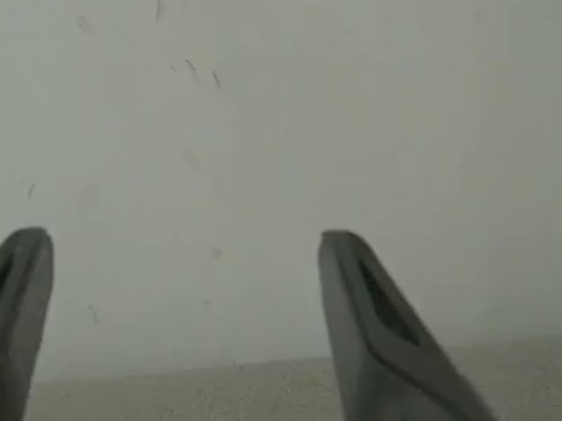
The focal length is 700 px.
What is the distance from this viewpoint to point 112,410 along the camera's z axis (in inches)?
17.76

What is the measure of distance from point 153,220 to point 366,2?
24.8cm

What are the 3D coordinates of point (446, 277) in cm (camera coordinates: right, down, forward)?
(13.7, 5.5, 60.8)

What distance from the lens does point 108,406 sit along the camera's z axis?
456 mm

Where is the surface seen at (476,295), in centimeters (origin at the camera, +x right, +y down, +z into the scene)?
(16.3, 7.1, 61.3)

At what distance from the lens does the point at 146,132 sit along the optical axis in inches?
22.55

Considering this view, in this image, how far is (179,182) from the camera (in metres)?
0.59

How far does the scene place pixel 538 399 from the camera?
1.354ft

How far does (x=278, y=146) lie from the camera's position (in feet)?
1.89

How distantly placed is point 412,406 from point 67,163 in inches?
21.50

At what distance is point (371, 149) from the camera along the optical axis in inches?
22.58

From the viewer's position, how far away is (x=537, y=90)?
0.56 metres

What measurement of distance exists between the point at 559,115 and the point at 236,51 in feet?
0.83

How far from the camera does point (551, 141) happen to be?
0.57 m

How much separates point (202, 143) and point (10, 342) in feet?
1.64

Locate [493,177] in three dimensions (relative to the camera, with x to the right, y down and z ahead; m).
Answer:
(0.166, -0.027, 0.579)
